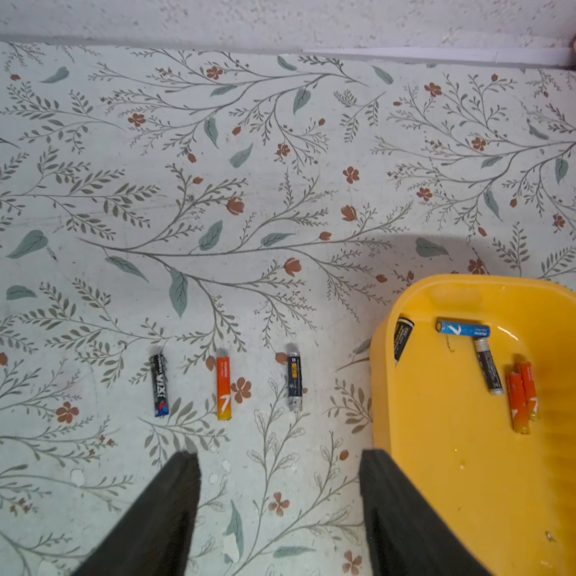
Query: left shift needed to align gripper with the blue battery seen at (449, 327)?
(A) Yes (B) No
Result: (B)
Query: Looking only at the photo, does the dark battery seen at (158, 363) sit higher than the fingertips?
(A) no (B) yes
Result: (B)
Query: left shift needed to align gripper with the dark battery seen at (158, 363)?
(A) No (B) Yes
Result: (B)
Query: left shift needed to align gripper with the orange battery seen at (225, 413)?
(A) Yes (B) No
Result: (A)
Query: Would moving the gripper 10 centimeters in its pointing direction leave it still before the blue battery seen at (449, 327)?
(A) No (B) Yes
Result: (B)
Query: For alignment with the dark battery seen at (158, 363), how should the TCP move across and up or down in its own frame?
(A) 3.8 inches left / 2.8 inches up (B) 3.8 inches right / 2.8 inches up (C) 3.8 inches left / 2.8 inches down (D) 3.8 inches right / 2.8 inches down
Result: (C)
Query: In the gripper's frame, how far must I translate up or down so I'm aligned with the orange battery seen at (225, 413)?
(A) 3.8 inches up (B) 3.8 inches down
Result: (B)
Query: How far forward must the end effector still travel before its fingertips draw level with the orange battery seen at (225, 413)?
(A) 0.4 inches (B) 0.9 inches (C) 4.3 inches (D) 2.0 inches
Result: (C)
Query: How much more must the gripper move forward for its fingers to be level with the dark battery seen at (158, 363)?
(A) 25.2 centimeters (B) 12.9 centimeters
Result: (B)
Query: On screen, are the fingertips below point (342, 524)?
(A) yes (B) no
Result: (B)
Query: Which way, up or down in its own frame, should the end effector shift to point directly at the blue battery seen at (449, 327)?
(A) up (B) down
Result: (B)
